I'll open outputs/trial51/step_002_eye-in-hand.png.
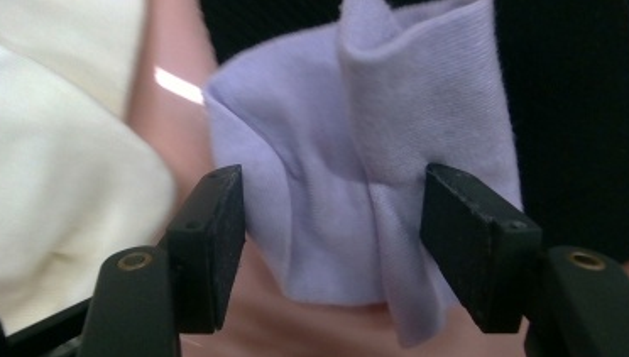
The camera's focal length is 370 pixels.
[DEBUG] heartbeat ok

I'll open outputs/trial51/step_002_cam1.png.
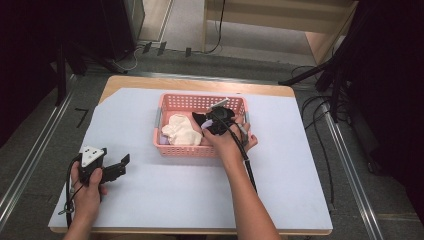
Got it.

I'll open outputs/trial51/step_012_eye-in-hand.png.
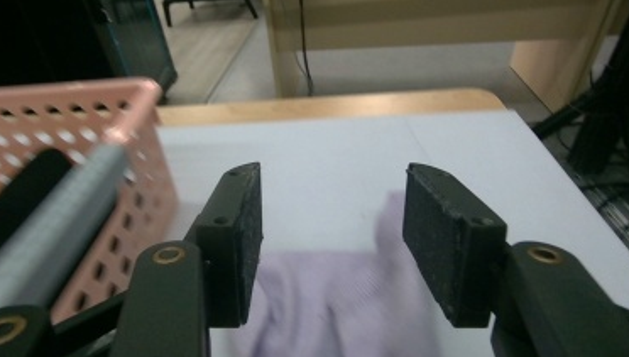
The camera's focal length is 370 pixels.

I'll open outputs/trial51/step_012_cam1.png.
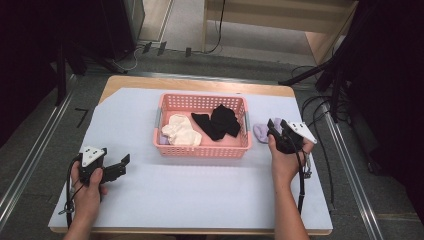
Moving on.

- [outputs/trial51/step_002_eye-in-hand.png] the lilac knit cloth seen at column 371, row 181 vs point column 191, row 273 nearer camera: point column 191, row 273
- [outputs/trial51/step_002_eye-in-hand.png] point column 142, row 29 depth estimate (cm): 12.4
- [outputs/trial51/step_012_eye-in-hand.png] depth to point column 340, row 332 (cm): 16.7
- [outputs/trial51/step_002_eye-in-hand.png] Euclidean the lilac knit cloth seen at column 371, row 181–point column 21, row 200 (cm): 9.4
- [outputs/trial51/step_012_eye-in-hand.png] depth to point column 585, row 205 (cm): 21.4
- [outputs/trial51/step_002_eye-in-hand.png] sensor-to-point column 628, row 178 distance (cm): 10.8
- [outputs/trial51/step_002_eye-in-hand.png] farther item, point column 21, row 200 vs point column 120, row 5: point column 120, row 5
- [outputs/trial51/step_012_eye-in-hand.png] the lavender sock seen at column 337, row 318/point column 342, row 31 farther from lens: point column 342, row 31
